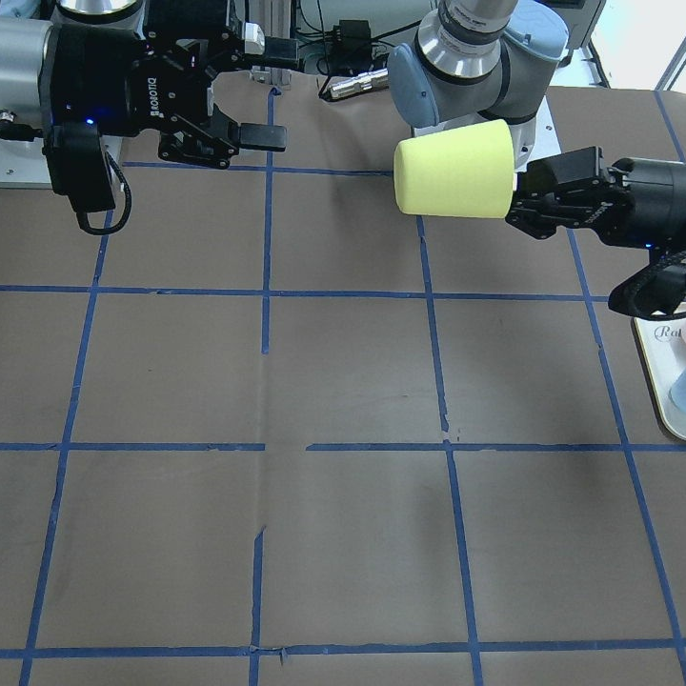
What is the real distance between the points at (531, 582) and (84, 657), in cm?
51.3
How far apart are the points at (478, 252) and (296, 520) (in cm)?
50.3
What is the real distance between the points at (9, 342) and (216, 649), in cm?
49.4
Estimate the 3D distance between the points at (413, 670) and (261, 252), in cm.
59.9
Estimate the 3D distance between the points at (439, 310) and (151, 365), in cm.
41.9
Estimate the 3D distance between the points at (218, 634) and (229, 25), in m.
0.612
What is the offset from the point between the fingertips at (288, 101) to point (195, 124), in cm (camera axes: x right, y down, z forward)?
-7.2, 1.6, 0.5
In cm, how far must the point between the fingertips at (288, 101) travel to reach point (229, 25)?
8.5
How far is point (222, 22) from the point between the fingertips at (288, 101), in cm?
8.9
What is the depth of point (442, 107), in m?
0.924
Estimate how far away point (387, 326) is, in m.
0.948
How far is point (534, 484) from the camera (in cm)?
84.2
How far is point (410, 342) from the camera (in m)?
0.942
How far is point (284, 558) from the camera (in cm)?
78.2
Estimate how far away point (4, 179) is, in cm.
103.9
